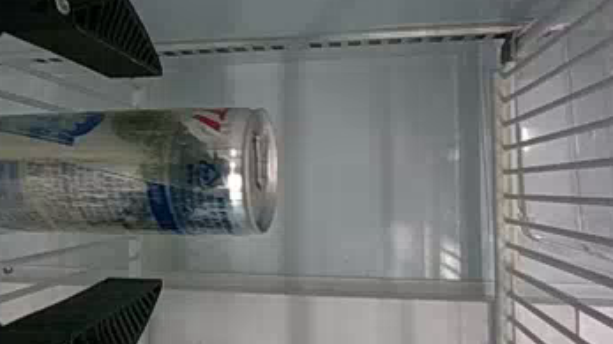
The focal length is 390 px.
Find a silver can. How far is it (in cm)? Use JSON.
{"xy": [138, 172], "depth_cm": 14.0}
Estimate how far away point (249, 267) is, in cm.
31.4
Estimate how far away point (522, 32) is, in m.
0.242
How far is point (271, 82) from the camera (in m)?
0.308
